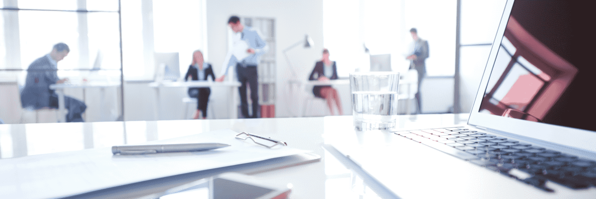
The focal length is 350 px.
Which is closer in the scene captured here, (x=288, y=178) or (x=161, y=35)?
(x=288, y=178)

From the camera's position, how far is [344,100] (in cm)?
559

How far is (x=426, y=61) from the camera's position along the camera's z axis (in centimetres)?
469

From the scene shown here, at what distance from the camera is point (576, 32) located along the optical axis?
1.26 ft

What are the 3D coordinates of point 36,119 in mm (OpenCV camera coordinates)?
(-2706, 203, 3594)

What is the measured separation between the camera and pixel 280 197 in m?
0.24

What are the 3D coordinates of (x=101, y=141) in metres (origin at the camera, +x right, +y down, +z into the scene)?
(-0.31, 0.06, 0.54)

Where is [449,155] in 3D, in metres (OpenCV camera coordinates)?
(0.16, 0.06, 0.36)

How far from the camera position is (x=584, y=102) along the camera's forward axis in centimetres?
36

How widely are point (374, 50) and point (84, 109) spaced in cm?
398

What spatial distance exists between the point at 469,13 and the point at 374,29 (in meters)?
1.46

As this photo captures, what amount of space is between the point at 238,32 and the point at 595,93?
3697 mm

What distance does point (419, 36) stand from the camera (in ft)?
16.0

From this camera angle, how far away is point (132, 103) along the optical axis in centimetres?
466

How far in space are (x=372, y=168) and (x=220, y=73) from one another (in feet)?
15.5

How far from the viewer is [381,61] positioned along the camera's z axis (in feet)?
15.4

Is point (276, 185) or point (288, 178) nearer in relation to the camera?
point (276, 185)

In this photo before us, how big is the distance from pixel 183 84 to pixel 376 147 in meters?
3.26

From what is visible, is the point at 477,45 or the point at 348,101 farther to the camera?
the point at 348,101

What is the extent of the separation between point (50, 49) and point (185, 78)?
4.49 ft

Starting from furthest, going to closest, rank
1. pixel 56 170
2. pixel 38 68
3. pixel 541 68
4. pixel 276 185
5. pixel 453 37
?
pixel 453 37
pixel 38 68
pixel 541 68
pixel 56 170
pixel 276 185

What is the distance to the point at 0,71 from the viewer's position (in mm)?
3500

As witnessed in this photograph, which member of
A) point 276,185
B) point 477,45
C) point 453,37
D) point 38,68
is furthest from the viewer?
point 453,37
